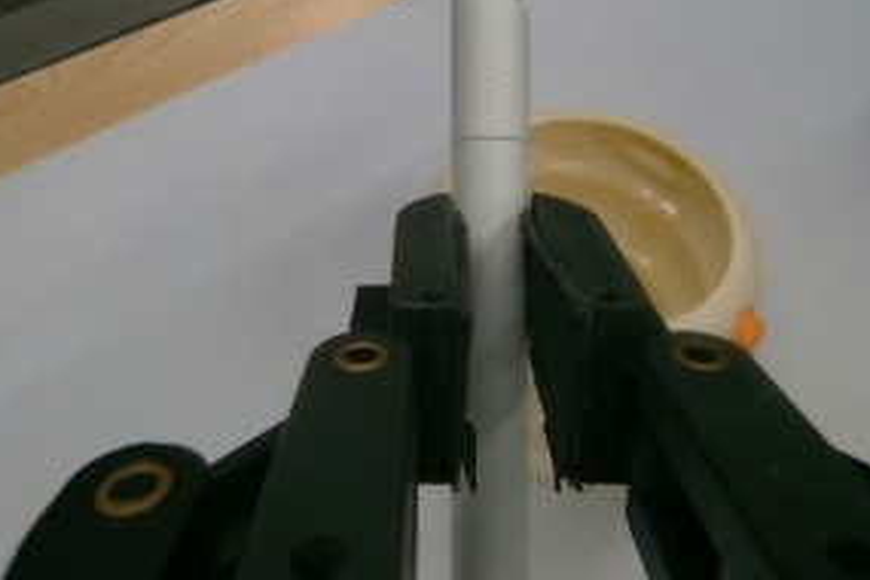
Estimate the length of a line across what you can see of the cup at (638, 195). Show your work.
Real size ≈ 8.5 cm
Edge pixels: (555, 114), (756, 310)
Apparent size = √((756 - 555)² + (310 - 114)²) = 281 px
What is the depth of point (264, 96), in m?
0.363
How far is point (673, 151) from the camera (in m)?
0.212
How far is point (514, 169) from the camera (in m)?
0.098
